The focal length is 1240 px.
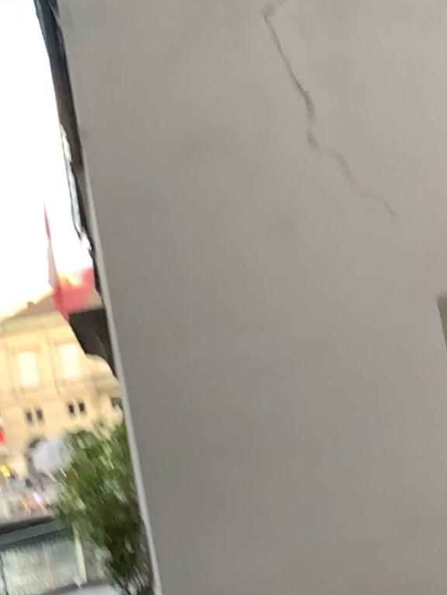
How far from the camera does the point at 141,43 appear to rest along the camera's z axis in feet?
15.7

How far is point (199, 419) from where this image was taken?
181 inches

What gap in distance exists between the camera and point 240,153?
4.71m

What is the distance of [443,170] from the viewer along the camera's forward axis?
469 centimetres

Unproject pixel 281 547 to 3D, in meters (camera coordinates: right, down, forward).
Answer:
(0.21, 0.92, 4.55)

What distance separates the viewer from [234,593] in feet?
14.9

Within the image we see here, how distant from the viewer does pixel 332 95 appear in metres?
4.73

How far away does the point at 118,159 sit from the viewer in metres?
4.71

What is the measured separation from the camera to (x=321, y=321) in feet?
15.2

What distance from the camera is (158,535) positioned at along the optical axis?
179 inches
